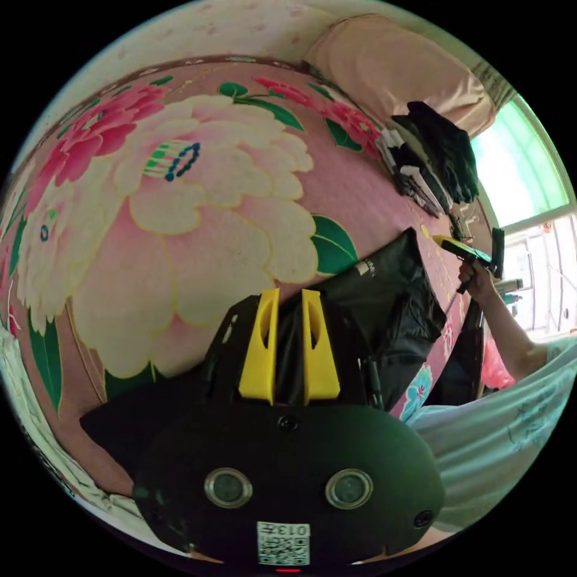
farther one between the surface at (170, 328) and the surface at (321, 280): the surface at (321, 280)
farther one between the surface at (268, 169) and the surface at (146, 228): the surface at (268, 169)
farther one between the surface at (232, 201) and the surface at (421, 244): the surface at (421, 244)
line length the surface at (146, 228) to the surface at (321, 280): 291 millimeters
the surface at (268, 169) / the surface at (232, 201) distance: 111 millimeters
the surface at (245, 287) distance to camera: 230 millimeters
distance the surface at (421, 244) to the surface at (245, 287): 581 millimeters
